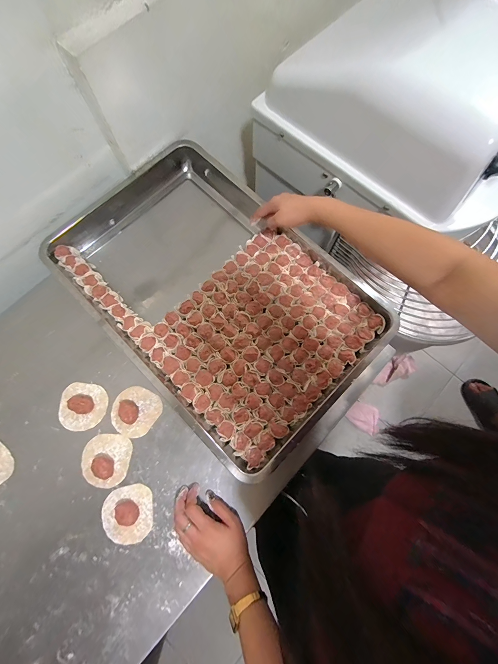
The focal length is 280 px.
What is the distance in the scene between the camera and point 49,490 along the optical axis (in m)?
0.46

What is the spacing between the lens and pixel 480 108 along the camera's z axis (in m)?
0.58

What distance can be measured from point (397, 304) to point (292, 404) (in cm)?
39.7

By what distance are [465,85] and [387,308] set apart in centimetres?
50.9

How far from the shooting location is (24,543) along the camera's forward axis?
1.474 ft

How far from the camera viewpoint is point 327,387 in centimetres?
48.5

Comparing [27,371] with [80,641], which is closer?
[80,641]

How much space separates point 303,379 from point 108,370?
14.14 inches

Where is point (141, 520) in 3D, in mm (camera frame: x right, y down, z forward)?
(-175, 306, 453)

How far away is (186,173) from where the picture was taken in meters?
0.63

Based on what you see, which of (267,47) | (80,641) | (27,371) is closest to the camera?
(80,641)

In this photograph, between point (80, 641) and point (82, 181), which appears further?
point (82, 181)

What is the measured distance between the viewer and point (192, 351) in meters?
0.50

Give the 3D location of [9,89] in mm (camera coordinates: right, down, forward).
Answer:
(-356, -361, 416)

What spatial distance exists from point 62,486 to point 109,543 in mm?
120

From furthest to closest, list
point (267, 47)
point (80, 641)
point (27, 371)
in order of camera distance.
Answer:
point (267, 47) > point (27, 371) > point (80, 641)

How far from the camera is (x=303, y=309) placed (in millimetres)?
518

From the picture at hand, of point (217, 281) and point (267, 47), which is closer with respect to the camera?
point (217, 281)

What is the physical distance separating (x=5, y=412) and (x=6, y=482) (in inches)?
4.65

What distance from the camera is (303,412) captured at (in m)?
0.47

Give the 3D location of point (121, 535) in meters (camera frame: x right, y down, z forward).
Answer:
(-0.205, 0.328, 0.450)

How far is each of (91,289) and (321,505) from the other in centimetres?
84.2

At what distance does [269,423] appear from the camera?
467mm
